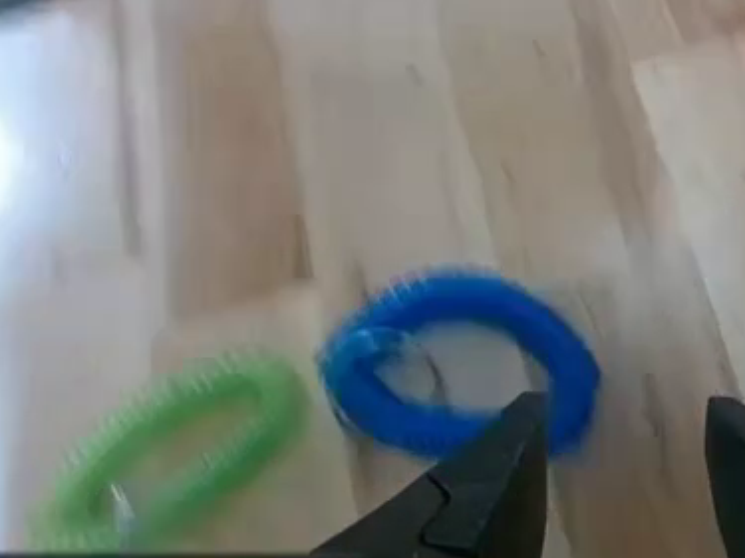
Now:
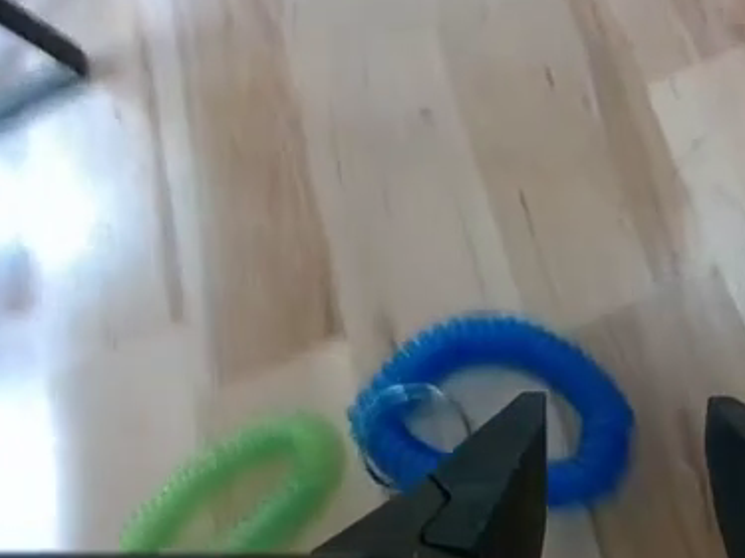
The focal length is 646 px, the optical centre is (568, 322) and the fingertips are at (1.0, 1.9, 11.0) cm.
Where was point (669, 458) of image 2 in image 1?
[631, 416]
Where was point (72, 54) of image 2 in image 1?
out of view
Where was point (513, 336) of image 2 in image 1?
[489, 294]
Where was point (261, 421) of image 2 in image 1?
[221, 362]
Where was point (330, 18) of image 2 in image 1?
out of view
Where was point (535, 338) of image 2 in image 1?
[510, 297]
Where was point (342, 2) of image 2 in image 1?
out of view
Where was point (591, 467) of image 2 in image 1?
[557, 421]
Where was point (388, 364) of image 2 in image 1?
[360, 311]
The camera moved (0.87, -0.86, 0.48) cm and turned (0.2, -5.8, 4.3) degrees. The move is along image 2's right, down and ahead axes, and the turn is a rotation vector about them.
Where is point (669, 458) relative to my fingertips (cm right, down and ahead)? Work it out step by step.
In image 1: (631, 416)
Lens distortion: small
Without the rotation = (631, 416) rotated by (-0.2, 5.8, -4.3) degrees = (705, 412)
Parallax in y = 412 - 458 = -46 px
Pixels from centre = 412 - 322 = 90 px
Depth = (focal length × move down - pixels from centre × move ahead) / parallax = (646 × (-0.86) - 90 × 0.48) / (-46) = (-555.56 - 43.2) / (-46) = -598.76 / (-46) = 13.0 cm
Right of the camera = (x - centre x) × depth / focal length = (669 - 568) × 13.0 / 646 = 2.0 cm
Down from the camera = (y - centre y) × depth / focal length = (458 - 322) × 13.0 / 646 = 2.7 cm
From the fingertips = (right, down, depth) - fingertips = (2.0, 2.7, 13.0) - (1.0, 1.9, 11.0) = (1.0, 0.8, 2.0) cm
Would closing now pinch that exact spot? no
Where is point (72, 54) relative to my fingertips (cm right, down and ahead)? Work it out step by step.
In image 1: out of view, so can't triangulate
Depth ≈ 19.5 cm
Right of the camera ≈ -15.2 cm
Down from the camera ≈ -8.2 cm
From the fingertips = (right, down, depth) - fingertips = (-15.2, -8.2, 19.5) - (1.0, 1.9, 11.0) = (-16.2, -10.1, 8.5) cm
Would closing now pinch that exact spot? no
